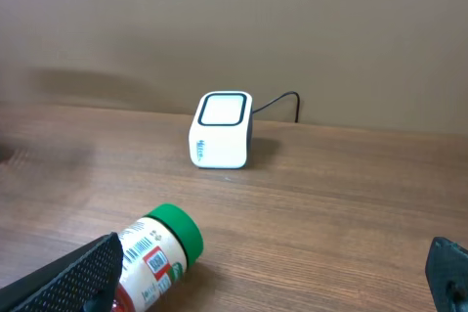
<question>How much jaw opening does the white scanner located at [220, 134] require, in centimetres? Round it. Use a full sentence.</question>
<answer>In reality, the white scanner located at [220, 134] is 9 cm wide.</answer>
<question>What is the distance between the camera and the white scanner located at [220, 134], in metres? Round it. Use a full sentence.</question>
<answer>The range from the camera to the white scanner located at [220, 134] is 0.48 m.</answer>
